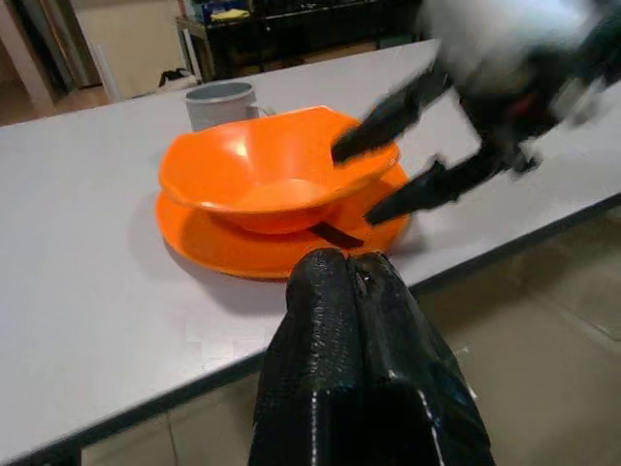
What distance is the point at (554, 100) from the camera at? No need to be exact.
about 18 centimetres
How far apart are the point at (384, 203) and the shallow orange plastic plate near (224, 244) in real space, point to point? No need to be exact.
about 13 centimetres
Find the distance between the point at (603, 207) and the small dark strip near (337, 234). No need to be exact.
about 24 centimetres
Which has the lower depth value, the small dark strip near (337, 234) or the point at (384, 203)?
the point at (384, 203)
